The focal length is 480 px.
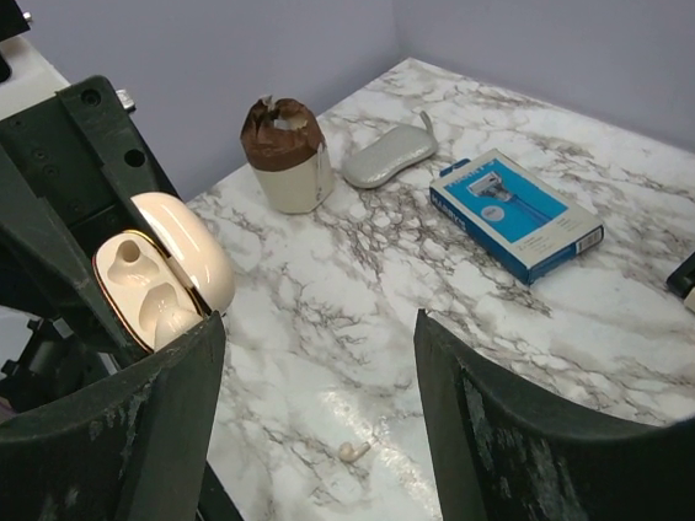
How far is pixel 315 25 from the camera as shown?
2.737 ft

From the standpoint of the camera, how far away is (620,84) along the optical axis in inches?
26.68

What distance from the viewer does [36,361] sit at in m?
0.452

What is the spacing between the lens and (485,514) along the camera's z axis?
7.8 cm

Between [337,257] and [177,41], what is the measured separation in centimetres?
39.8

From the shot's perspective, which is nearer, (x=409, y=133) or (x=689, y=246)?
(x=689, y=246)

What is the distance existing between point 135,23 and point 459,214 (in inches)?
20.10

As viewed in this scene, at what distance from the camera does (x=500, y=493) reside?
7.0 cm

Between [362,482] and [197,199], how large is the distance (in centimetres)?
53.6

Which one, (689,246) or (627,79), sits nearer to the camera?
(689,246)

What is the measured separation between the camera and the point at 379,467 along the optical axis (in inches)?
18.31

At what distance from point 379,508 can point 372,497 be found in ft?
0.039

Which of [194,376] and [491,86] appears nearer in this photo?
[194,376]

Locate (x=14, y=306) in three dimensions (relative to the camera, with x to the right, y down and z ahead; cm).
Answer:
(-23.4, 3.2, 33.0)

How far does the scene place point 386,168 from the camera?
28.45 inches

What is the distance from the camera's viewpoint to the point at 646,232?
1.901 feet

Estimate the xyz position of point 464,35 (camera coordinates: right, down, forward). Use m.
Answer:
(0.201, -0.390, 0.836)
